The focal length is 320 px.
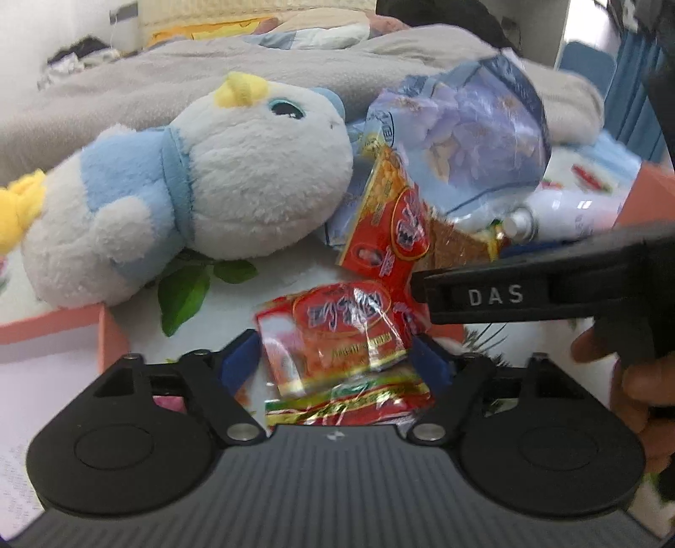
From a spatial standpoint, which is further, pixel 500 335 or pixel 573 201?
pixel 573 201

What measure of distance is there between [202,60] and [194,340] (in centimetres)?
41.3

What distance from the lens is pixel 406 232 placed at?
18.8 cm

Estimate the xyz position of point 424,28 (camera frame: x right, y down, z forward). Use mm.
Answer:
(197, -532, 544)

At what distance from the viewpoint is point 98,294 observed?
12.0 centimetres

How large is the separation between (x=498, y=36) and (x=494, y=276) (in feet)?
3.566

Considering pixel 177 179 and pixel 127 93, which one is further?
pixel 127 93

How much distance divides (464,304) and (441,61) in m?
0.592

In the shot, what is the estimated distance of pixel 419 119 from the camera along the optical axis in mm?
222

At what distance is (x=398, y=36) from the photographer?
551 mm

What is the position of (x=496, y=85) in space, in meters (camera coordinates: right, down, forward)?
(0.148, -0.166, 0.231)

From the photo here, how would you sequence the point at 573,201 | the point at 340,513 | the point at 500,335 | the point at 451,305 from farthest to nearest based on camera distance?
the point at 573,201, the point at 500,335, the point at 451,305, the point at 340,513

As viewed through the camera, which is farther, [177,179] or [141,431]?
[177,179]

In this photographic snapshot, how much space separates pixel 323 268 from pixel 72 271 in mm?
146

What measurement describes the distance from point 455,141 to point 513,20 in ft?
6.858

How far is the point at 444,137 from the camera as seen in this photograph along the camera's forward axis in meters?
0.229

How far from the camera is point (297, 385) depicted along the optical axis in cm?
14.1

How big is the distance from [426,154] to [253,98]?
0.140 metres

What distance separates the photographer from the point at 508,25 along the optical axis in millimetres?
1354

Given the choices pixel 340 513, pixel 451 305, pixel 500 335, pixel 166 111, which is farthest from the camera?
pixel 166 111

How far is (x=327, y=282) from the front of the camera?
0.191 metres

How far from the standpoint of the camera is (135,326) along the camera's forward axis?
0.511 ft

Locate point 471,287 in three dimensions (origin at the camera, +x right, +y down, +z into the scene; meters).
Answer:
(0.050, 0.009, 0.110)
